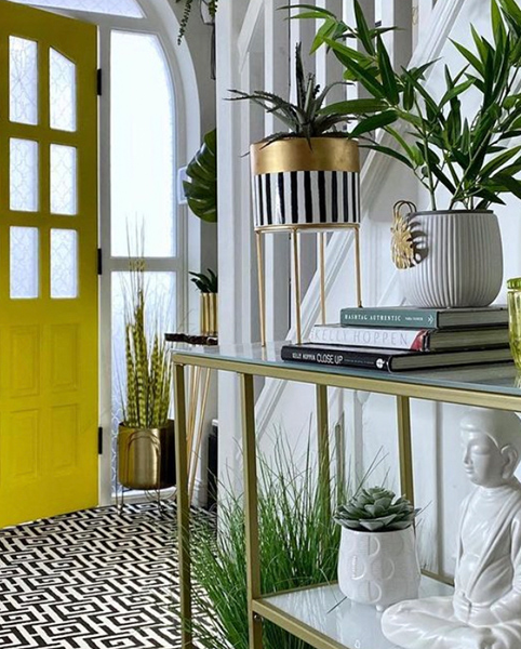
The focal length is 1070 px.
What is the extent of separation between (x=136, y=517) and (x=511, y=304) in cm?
348

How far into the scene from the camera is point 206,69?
5.08 m

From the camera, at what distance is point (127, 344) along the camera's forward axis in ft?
16.2

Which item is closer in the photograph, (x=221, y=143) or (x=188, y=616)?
(x=188, y=616)

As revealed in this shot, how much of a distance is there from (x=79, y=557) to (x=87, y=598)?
0.53 metres

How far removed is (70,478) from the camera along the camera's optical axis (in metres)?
4.69

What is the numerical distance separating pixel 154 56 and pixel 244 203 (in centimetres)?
259

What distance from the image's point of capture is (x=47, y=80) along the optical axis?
15.0 feet

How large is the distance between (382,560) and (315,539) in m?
0.30

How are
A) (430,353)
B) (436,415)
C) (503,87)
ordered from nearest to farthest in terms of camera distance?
1. (430,353)
2. (503,87)
3. (436,415)

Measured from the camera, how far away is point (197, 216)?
4.91 metres

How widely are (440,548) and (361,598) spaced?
0.31m

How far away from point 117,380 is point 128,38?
1.62m

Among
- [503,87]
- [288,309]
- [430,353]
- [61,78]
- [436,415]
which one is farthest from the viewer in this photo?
[61,78]

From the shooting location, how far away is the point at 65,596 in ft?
11.4

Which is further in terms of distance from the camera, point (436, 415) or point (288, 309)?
point (288, 309)

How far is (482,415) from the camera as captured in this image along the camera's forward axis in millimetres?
1433

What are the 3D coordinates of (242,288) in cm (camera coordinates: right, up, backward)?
(-5, 9, -278)

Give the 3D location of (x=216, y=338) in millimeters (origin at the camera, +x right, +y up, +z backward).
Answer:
(-170, -52, -4219)

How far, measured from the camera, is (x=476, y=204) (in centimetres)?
188

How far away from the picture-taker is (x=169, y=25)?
16.6ft

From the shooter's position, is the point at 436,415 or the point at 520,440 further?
the point at 436,415

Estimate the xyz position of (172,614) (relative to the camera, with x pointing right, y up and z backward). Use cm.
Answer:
(-26, -88, -328)
